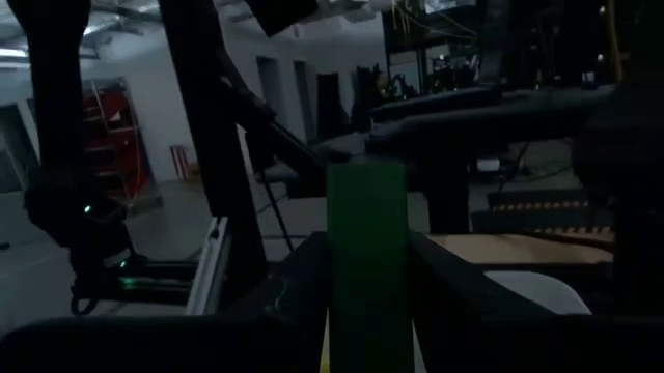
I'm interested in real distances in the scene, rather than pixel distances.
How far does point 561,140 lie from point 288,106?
4936 millimetres

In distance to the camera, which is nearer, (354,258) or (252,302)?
(252,302)

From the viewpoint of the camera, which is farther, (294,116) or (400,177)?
(294,116)

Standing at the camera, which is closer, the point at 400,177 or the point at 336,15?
the point at 400,177

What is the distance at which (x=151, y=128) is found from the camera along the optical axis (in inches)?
177.89

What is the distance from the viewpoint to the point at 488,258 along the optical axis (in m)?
0.377

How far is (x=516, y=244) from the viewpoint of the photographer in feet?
1.298

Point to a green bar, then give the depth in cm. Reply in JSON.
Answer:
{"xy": [365, 258], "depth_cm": 9.0}

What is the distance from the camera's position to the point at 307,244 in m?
0.094

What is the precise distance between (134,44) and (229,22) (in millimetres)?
1325

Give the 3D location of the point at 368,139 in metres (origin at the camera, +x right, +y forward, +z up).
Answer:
(0.077, 0.768, 0.110)

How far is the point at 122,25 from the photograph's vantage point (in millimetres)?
4239

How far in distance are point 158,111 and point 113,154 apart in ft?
2.583

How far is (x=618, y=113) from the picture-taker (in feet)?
0.757

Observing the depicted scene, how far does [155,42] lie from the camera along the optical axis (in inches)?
170.70

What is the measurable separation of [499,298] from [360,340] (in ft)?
0.127

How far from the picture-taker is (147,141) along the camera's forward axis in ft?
14.864

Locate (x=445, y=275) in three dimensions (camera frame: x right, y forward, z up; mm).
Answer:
(24, 75, -19)
